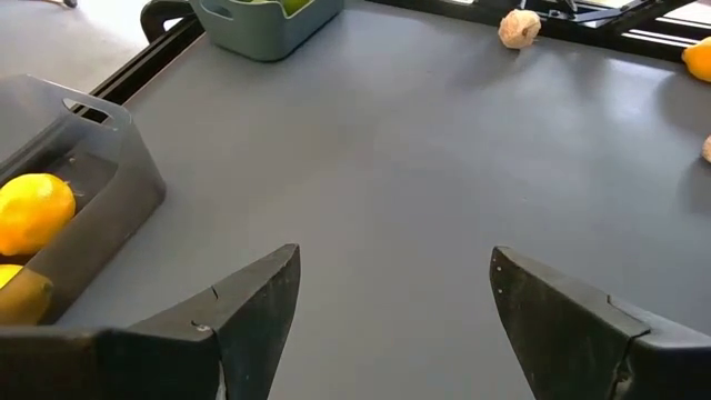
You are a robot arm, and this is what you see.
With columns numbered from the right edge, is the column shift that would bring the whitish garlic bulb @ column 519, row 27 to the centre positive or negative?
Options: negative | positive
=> positive
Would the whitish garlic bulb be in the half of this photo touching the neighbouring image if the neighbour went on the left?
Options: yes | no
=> no
